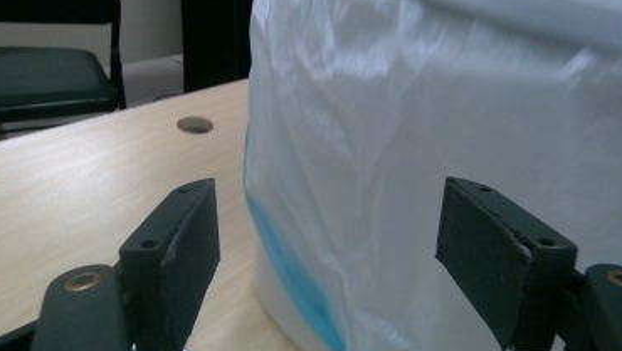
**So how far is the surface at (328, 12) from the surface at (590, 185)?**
About 10.1 centimetres, straight-line.

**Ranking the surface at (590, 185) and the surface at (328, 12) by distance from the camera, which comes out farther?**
It's the surface at (328, 12).

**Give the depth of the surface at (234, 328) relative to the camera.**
I'd estimate 27.4 centimetres.

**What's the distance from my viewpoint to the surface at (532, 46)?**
Its depth is about 10.6 centimetres.

